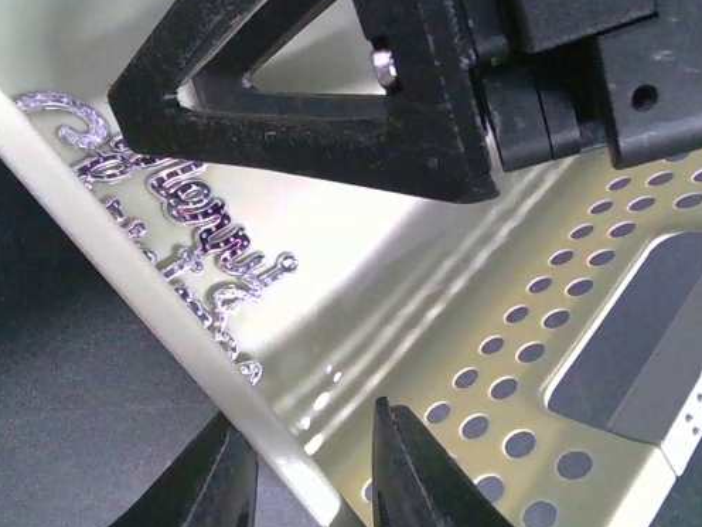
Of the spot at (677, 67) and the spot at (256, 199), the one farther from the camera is the spot at (256, 199).
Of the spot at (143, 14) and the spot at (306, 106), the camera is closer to the spot at (306, 106).
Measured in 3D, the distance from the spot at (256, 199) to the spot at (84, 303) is 5.8 cm.
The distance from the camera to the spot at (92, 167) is 14.6 cm.
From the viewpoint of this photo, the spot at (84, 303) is 14.3 cm away.
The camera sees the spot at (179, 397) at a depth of 15.5 cm.
